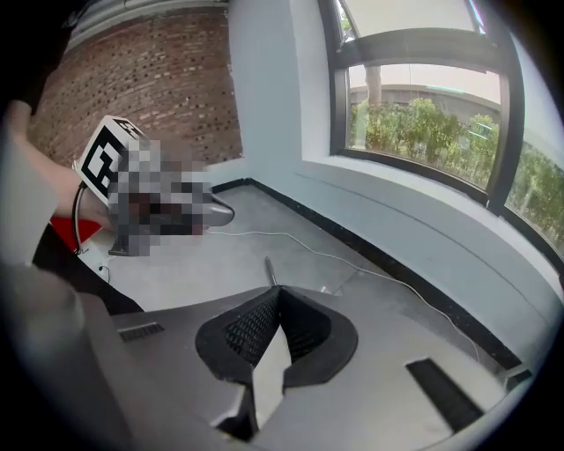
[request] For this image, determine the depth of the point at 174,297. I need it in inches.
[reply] In camera coordinates, the point at 174,297 has a depth of 18.2in.
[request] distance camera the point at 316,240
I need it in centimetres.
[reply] Measured from the camera, the point at 316,240 is 70.4cm away.
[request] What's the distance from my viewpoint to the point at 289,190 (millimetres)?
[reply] From the viewpoint of this photo, the point at 289,190 is 930mm away.
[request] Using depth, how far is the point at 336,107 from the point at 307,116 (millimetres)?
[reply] The Euclidean distance from the point at 336,107 to the point at 307,116 measures 219mm.
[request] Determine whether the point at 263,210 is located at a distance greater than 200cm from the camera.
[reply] no
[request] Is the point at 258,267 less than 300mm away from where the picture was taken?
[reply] no
